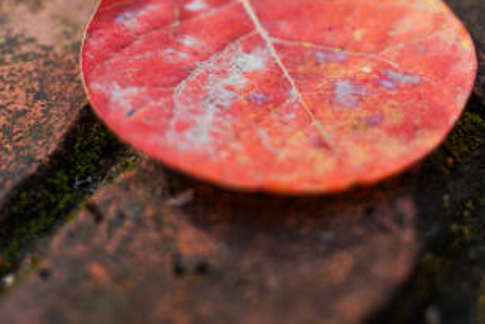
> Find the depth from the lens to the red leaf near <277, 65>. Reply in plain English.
Estimated at 13.6 cm.
